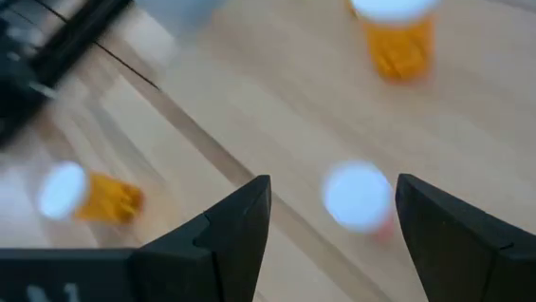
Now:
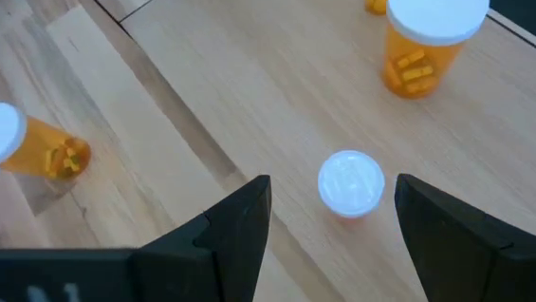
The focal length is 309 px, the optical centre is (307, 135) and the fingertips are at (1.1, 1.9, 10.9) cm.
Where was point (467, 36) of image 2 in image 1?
[431, 5]
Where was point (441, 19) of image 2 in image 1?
[403, 1]
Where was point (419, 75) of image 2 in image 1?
[408, 59]
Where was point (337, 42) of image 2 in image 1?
[333, 51]
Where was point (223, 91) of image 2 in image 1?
[239, 117]
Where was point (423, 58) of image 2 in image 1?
[407, 42]
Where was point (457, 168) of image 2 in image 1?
[465, 140]
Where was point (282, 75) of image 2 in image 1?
[288, 92]
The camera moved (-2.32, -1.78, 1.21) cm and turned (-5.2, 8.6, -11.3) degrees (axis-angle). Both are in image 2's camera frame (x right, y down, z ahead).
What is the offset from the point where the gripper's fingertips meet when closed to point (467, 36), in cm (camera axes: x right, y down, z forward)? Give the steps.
In image 1: (431, 5)
Lens distortion: small
Corrected for the turn = (431, 5) rotated by (5.2, -8.6, 11.3) degrees = (409, 1)
Disparity in x = 409 - 467 = -58 px
Pixels from centre = 409 - 307 = 102 px
Depth = (focal length * move right - pixels from centre * move ahead) / disparity = (309 * (-2.32) - 102 * 1.21) / (-58) = (-716.88 - 123.42) / (-58) = -840.3 / (-58) = 14.5 cm
Right of the camera = (x - centre x) * depth / focal length = (467 - 307) * 14.5 / 309 = 7.5 cm
Down from the camera = (y - centre y) * depth / focal length = (36 - 135) * 14.5 / 309 = -4.6 cm
From the fingertips = (right, down, depth) - fingertips = (7.5, -4.6, 14.5) - (1.1, 1.9, 10.9) = (6.4, -6.5, 3.6) cm
Is that point where the fingertips would close? no
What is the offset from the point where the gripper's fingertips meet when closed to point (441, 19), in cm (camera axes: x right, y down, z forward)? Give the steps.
In image 1: (403, 1)
Lens distortion: small
Corrected for the turn = (403, 1) rotated by (5.2, -8.6, 11.3) degrees = (384, -10)
Disparity in x = 384 - 441 = -57 px
Pixels from centre = 384 - 307 = 77 px
Depth = (focal length * move right - pixels from centre * move ahead) / disparity = (309 * (-2.32) - 77 * 1.21) / (-57) = (-716.88 - 93.17) / (-57) = -810.05 / (-57) = 14.2 cm
Right of the camera = (x - centre x) * depth / focal length = (441 - 307) * 14.2 / 309 = 6.2 cm
Down from the camera = (y - centre y) * depth / focal length = (19 - 135) * 14.2 / 309 = -5.3 cm
From the fingertips = (right, down, depth) - fingertips = (6.2, -5.3, 14.2) - (1.1, 1.9, 10.9) = (5.1, -7.2, 3.3) cm
Is that point where the fingertips would close? no
